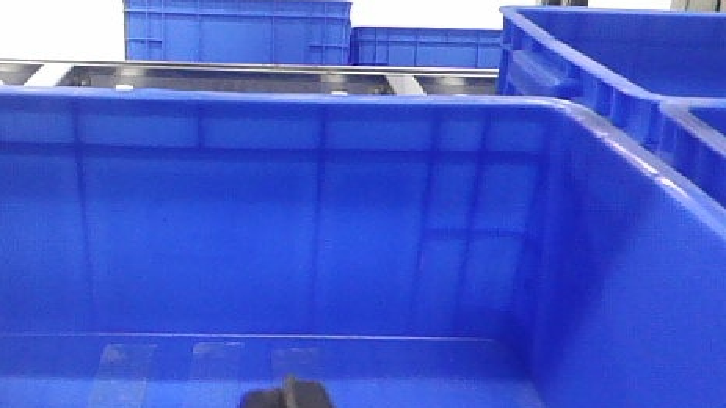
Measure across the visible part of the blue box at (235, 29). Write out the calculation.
True size ≈ 32.8 cm
Edge pixels: (126, 26), (349, 33)
Size in pixels = √((349 - 126)² + (33 - 26)²) = 223 px
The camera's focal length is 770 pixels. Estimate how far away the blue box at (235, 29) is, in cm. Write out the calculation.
Distance from the camera = focal length · true size / size in pixels = 770 · 32.8 / 223 = 113.3 cm
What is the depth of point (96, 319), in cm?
46.2
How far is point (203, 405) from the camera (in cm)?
41.2
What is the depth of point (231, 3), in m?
1.123
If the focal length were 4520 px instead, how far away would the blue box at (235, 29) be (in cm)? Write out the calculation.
Distance from the camera = focal length · true size / size in pixels = 4520 · 32.8 / 223 = 664.8 cm
